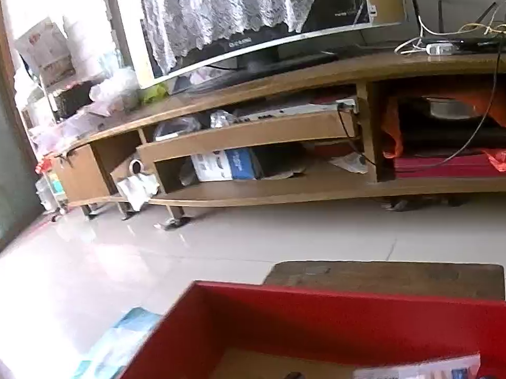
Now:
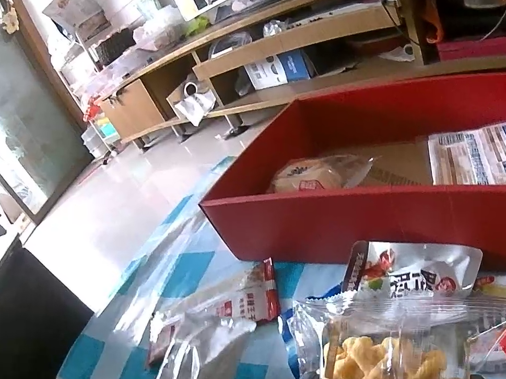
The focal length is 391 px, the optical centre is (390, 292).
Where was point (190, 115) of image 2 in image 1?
[132, 197]
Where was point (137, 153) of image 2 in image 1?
[83, 219]
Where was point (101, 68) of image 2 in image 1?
[58, 120]
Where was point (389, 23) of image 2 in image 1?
[342, 133]
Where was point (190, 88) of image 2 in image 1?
[136, 166]
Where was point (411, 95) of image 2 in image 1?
[334, 312]
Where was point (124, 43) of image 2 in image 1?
[83, 98]
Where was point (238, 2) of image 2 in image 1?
[197, 75]
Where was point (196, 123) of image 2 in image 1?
[137, 207]
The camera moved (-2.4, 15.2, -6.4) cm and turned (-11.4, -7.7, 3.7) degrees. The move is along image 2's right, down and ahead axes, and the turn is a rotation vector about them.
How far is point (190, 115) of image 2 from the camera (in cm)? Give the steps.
Match in image 1: (132, 197)
Lens distortion: too large to triangulate
Estimated depth ~ 114.1 cm
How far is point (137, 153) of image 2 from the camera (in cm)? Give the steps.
Match in image 1: (83, 219)
Lens distortion: too large to triangulate
Estimated depth ~ 159.5 cm
